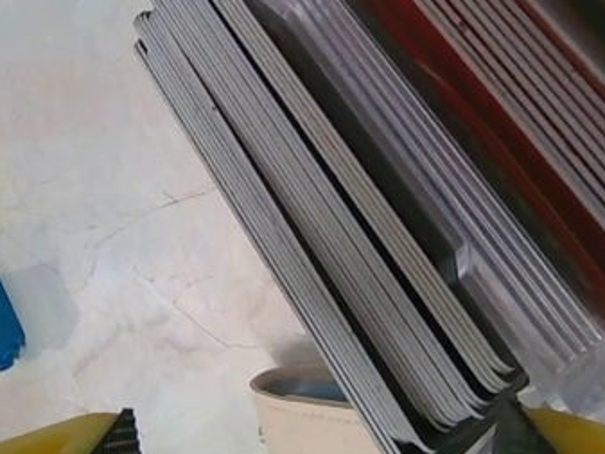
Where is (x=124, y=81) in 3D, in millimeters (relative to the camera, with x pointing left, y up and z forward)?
(61, 51, 242)

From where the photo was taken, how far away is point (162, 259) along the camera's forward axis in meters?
0.252

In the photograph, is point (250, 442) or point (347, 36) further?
point (250, 442)

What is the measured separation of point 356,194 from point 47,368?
309 mm

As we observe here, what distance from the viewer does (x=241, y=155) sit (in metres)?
0.107

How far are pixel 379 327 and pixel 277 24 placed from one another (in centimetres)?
4.6

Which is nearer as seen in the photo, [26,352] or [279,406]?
[279,406]

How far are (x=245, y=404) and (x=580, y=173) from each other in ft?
0.602

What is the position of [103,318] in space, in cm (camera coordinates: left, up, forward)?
(8.3, -3.8, 29.9)

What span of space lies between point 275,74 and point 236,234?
118mm

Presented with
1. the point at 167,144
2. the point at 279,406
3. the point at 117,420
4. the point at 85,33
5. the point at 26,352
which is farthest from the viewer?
the point at 26,352

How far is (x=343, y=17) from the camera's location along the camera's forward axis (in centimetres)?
9.2

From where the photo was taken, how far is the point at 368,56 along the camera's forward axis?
0.296 ft

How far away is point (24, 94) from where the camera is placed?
30.5 cm

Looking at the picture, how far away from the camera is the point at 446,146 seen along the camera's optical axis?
0.086 meters

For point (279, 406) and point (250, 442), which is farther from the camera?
point (250, 442)

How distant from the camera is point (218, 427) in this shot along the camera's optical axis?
0.251m

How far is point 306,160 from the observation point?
98mm

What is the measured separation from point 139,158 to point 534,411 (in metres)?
0.187

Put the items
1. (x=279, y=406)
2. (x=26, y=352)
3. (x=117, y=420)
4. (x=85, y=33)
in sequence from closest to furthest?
(x=117, y=420)
(x=279, y=406)
(x=85, y=33)
(x=26, y=352)

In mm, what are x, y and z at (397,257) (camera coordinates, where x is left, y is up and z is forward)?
(-12, -4, 92)

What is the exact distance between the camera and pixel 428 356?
92 millimetres
